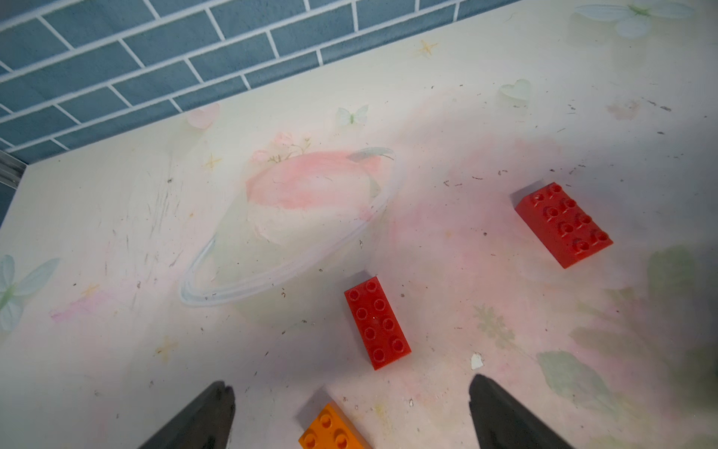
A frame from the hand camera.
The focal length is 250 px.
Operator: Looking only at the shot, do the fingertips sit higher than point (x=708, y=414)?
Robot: yes
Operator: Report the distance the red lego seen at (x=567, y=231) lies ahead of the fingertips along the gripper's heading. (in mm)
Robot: 122
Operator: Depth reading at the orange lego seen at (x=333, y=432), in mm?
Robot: 180
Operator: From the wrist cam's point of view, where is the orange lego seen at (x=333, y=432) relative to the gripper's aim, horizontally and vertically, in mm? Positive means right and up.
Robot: (-13, -107)
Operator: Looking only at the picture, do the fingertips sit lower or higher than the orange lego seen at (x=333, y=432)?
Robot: higher
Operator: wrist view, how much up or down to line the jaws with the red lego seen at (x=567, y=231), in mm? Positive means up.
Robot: 2
